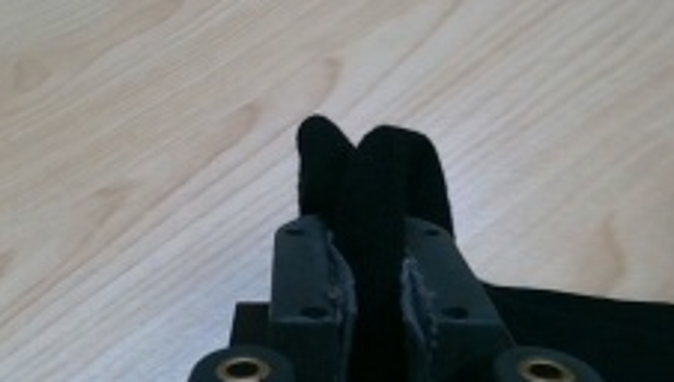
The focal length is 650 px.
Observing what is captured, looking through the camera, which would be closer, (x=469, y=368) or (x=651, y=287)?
(x=469, y=368)

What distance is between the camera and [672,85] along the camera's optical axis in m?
0.219

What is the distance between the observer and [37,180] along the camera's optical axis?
179 mm

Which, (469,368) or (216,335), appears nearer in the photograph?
(469,368)

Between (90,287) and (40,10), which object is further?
(40,10)

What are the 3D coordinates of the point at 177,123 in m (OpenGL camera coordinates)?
(-0.049, 0.020, -0.195)

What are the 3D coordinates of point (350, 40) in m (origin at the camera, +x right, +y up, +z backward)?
(0.004, 0.050, -0.223)

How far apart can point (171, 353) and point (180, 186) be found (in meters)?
0.050

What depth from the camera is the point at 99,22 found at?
22.0cm

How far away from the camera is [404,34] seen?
0.226 m

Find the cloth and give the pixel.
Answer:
(374, 195)

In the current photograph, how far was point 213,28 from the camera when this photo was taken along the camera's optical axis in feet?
0.728

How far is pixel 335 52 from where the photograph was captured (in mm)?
218

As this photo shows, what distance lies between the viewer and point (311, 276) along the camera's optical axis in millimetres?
89

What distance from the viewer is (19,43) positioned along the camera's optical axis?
0.212 meters

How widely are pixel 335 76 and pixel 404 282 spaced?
12.8 centimetres

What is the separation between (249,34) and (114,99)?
0.168 ft
